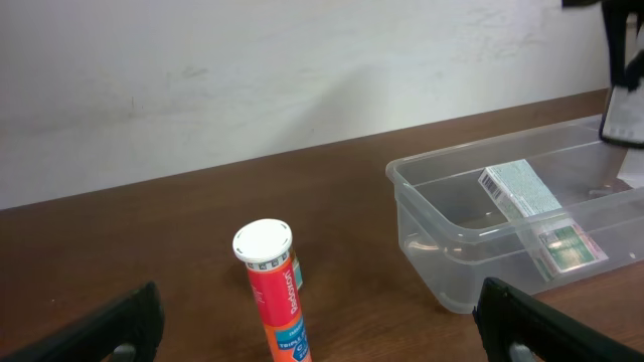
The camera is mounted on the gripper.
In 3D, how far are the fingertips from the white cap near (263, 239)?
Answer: 4 in.
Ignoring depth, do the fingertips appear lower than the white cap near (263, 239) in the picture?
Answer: Yes.
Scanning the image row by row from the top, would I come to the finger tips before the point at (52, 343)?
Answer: Yes.
